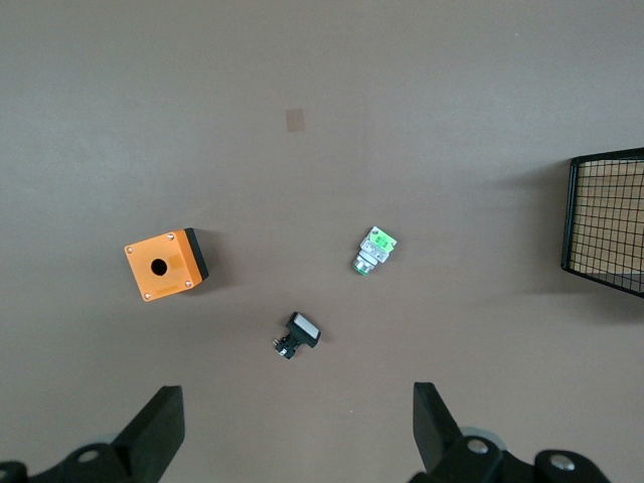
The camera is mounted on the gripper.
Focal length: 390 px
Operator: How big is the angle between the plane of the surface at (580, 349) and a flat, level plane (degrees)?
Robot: 0 deg
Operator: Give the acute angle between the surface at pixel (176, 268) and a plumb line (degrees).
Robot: 89 deg
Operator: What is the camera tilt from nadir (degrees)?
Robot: 8 deg
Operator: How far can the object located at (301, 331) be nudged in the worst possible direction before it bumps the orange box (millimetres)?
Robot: 127 mm
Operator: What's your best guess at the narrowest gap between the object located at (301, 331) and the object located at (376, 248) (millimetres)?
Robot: 100 mm
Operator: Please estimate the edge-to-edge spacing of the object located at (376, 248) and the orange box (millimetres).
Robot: 199 mm
